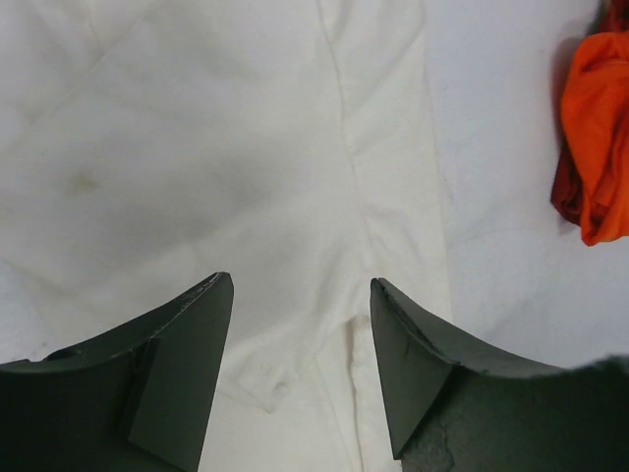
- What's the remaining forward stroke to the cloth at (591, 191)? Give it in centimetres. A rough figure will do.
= 18
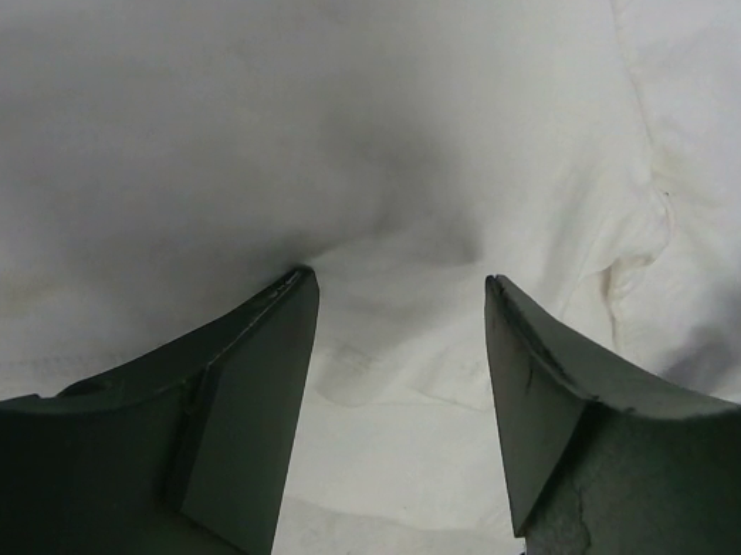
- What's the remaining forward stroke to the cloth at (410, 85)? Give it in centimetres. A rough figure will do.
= 3
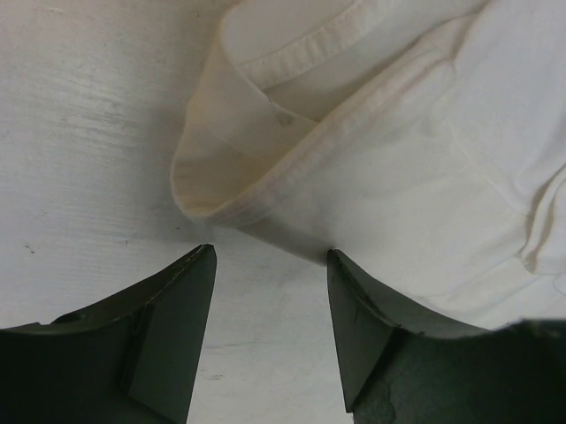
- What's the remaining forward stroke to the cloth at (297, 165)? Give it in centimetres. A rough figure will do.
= 1
